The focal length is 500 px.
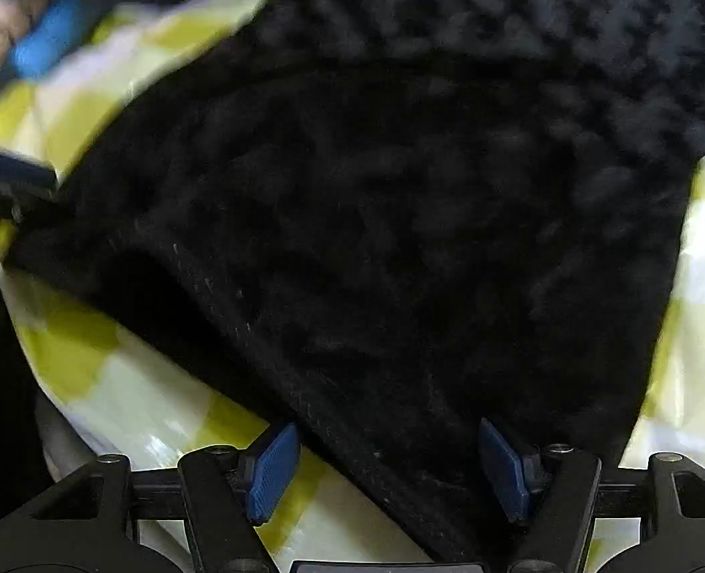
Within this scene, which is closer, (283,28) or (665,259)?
(665,259)

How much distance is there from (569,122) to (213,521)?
0.232 meters

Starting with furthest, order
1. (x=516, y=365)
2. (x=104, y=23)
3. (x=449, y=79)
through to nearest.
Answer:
(x=104, y=23)
(x=449, y=79)
(x=516, y=365)

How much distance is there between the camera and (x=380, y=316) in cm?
18.4

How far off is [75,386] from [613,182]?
262mm

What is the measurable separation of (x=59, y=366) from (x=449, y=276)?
0.185 meters

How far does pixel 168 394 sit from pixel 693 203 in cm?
25.9

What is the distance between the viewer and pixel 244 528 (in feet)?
0.220

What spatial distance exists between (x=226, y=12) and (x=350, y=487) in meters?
0.352

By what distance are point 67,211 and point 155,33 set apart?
19.5 centimetres

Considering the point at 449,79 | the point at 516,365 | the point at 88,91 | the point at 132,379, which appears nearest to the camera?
the point at 516,365

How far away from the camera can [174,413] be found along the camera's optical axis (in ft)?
0.643

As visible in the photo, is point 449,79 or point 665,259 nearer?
point 665,259

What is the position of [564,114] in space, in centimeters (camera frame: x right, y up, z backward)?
(10.5, 8.8, -22.5)

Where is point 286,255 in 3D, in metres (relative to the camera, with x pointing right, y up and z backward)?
(-0.026, 0.012, -0.197)

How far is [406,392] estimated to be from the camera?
0.167 metres

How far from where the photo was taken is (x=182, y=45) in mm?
320

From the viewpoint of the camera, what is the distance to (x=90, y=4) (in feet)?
1.184

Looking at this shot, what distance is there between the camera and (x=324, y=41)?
11.93 inches

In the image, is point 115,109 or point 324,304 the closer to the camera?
point 324,304

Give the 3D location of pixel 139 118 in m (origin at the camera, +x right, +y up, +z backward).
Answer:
(-0.116, 0.090, -0.241)

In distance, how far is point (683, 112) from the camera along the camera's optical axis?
22.1 centimetres

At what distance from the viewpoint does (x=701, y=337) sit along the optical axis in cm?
16.8
